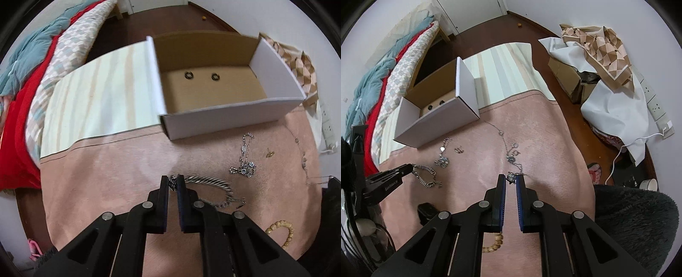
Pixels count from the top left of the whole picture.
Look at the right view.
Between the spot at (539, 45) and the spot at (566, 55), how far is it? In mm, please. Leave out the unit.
579
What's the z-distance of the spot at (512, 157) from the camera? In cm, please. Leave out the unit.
19.5
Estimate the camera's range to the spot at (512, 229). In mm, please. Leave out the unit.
163
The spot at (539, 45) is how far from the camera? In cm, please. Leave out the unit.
89.5
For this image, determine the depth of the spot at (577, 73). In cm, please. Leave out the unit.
48.6
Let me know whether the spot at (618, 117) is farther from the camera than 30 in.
no
